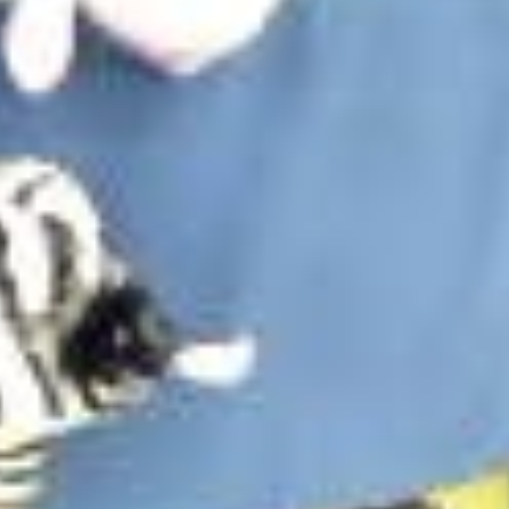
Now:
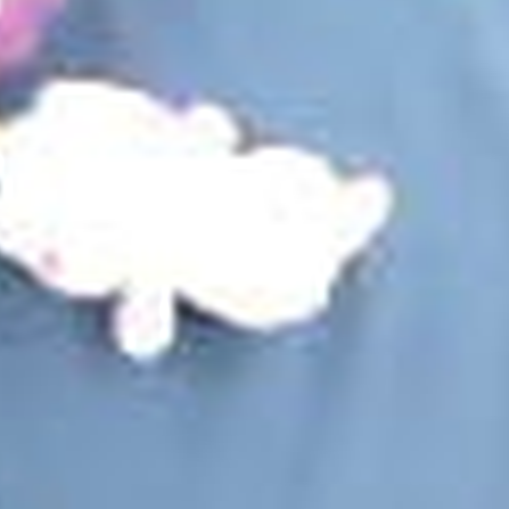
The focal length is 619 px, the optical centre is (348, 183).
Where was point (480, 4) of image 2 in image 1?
out of view
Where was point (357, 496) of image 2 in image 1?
[288, 286]
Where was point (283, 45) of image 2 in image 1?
out of view
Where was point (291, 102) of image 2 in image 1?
out of view
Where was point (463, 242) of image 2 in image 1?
[429, 13]
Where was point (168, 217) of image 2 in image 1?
out of view
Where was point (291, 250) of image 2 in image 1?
out of view
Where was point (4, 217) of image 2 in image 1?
out of view
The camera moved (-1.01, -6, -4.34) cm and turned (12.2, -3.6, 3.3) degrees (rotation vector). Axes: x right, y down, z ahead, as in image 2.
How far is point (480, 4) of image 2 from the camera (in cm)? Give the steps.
In image 1: out of view, so can't triangulate
Depth ≈ 43.2 cm
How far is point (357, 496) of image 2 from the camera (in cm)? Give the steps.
In image 1: (288, 286)
Lens distortion: too large to triangulate
Depth ≈ 30.3 cm
